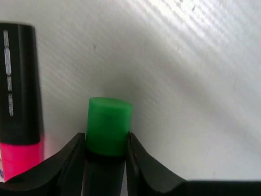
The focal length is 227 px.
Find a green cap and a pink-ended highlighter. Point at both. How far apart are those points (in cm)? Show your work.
Green cap: at (107, 145), depth ≈ 13.3 cm
Pink-ended highlighter: at (18, 99), depth ≈ 13.3 cm
Difference in the image plane ≈ 5.9 cm
Depth difference = 13.3 - 13.3 = 0.0 cm
Total distance = √(difference in the image plane² + depth difference²) = √(5.9² + 0.0²) = 5.9 cm
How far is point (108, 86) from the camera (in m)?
0.139
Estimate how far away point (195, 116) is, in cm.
14.0
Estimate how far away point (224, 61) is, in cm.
12.8
